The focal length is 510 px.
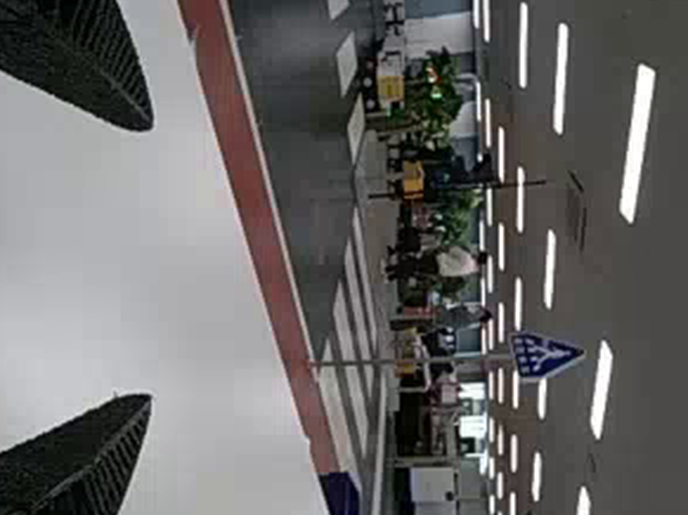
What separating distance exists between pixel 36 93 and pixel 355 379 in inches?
223.96

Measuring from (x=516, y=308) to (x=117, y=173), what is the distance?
7.806m

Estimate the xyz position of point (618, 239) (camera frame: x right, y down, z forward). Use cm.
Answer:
(248.2, -16.1, 455.2)

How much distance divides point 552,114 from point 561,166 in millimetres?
784

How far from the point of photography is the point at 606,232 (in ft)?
15.848

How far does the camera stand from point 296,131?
419.5 centimetres

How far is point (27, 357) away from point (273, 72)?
12.073 feet

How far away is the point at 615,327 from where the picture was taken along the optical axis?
473.6cm

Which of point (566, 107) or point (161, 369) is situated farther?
point (566, 107)

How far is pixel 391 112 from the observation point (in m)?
8.730

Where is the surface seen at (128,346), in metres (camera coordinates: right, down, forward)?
(-0.164, 0.068, 0.392)

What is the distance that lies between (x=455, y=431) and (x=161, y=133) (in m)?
7.932

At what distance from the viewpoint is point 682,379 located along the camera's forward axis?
3.610 m

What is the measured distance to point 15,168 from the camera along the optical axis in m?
0.299

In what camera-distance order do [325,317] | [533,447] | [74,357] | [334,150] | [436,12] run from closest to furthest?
[74,357], [325,317], [334,150], [533,447], [436,12]

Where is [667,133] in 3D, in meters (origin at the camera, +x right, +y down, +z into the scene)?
(2.298, -0.882, 3.553)

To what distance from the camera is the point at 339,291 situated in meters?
5.300

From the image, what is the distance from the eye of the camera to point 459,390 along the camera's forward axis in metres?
7.765

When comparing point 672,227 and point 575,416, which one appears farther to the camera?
point 575,416

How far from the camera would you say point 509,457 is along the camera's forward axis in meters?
7.337

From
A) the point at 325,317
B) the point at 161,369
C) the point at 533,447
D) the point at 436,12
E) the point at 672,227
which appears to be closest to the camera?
the point at 161,369

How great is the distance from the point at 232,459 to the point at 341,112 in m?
6.220

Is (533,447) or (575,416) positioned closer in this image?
(575,416)
